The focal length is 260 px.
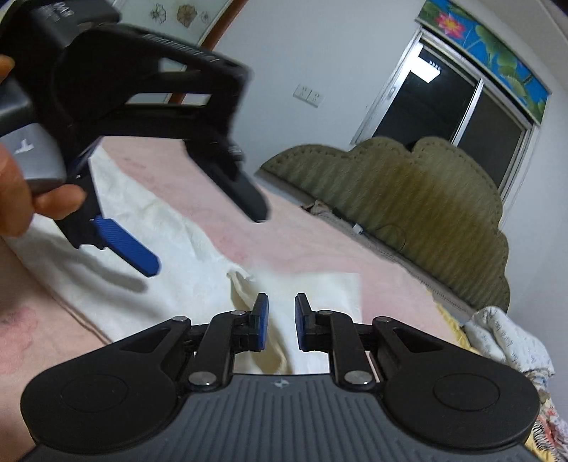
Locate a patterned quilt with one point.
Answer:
(511, 341)

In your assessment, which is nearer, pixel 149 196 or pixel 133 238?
pixel 133 238

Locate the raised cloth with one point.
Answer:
[312, 295]

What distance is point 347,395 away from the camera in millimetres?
52

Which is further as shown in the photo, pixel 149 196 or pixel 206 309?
pixel 149 196

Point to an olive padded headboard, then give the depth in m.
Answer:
(408, 199), 1.529 m

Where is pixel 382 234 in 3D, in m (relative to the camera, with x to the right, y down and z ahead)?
(0.624, -0.048, 1.598)

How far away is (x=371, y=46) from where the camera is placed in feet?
4.513

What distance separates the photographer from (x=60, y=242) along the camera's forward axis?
0.609 feet

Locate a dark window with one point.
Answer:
(458,96)

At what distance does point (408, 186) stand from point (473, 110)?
2.788 feet

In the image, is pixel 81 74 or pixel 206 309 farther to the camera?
pixel 206 309

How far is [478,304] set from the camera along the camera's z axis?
1644mm

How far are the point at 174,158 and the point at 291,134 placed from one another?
112.7 cm

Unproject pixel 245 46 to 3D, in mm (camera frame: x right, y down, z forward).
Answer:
(-257, -1345, 1480)

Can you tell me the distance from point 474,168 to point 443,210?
0.397 m

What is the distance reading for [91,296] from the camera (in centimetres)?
16.9

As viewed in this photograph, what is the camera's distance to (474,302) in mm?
1647

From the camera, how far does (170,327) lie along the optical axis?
3.27 inches

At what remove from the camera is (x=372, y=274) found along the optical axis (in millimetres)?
632

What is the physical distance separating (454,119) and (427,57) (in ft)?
1.620
